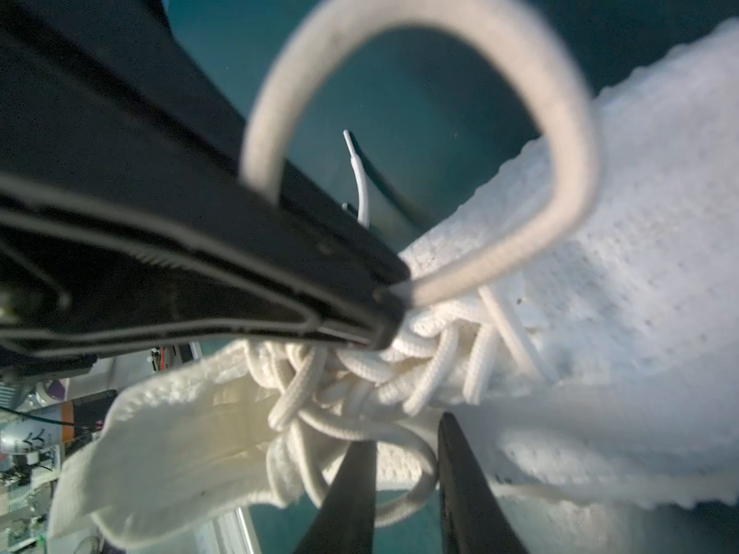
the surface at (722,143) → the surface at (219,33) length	0.373 metres
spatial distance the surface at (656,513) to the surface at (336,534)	0.093 metres
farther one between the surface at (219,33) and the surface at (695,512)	The surface at (219,33)
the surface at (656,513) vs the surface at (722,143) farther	The surface at (656,513)
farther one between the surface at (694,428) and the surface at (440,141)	The surface at (440,141)
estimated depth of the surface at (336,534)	0.061 metres
